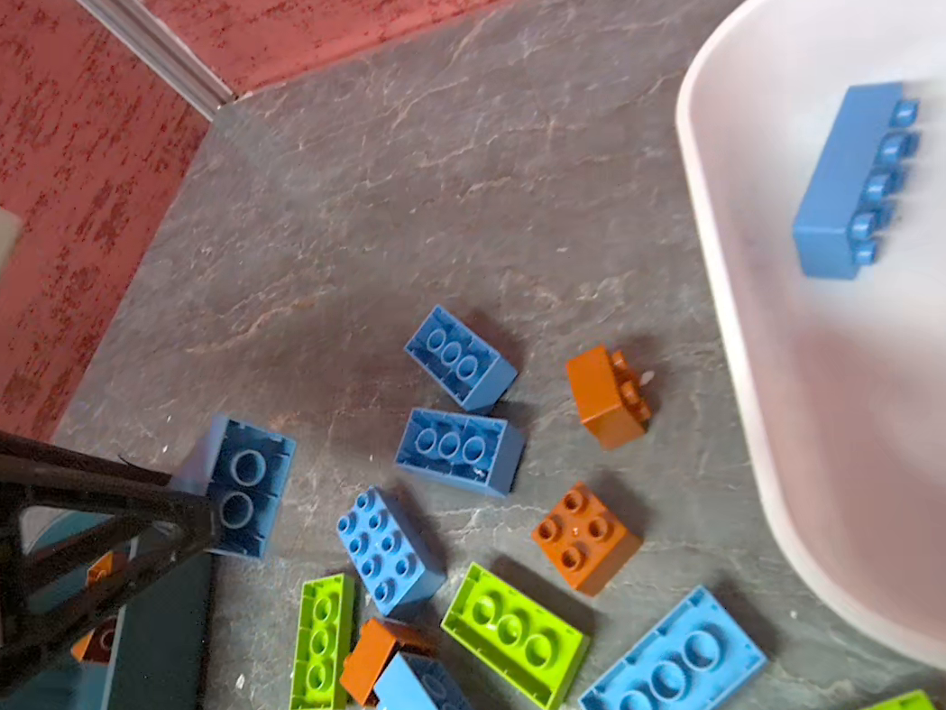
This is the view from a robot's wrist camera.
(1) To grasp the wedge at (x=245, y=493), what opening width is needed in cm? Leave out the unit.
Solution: 2.9
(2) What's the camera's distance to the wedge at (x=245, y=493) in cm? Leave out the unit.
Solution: 24.1
